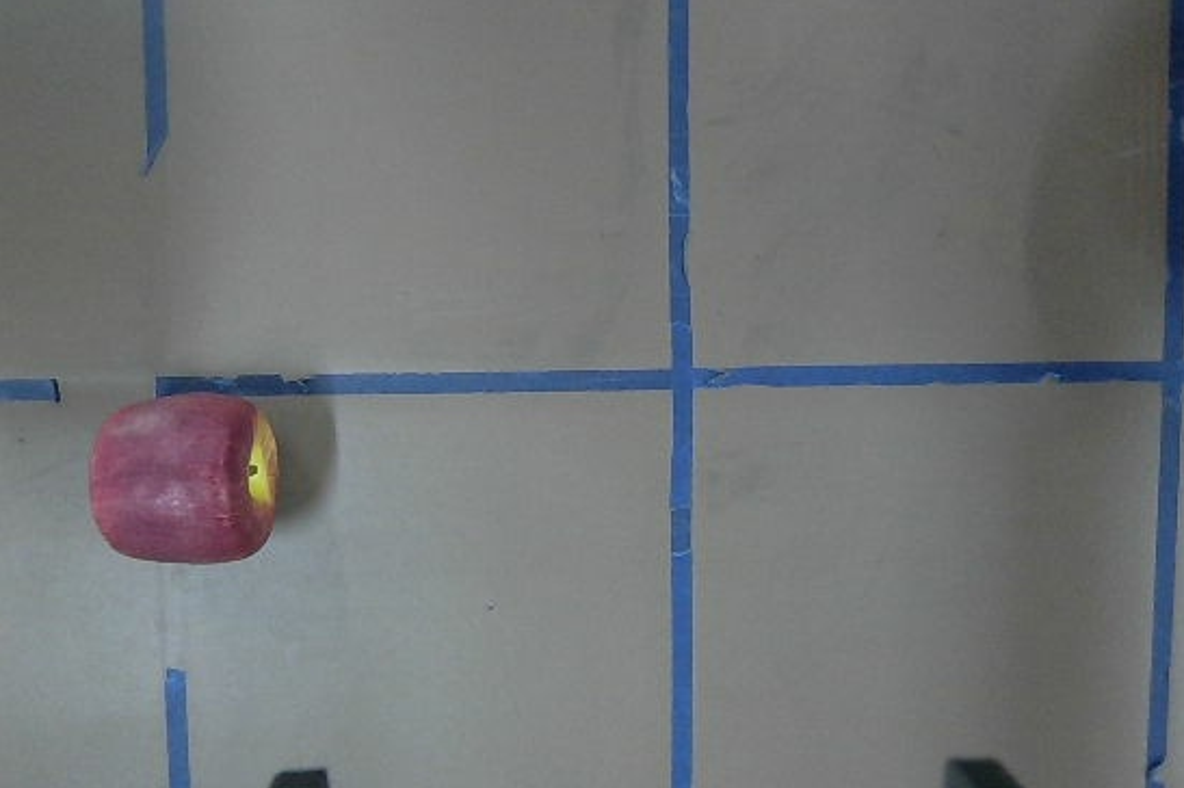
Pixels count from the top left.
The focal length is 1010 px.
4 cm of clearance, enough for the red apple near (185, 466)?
no
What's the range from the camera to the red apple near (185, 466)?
about 411 mm
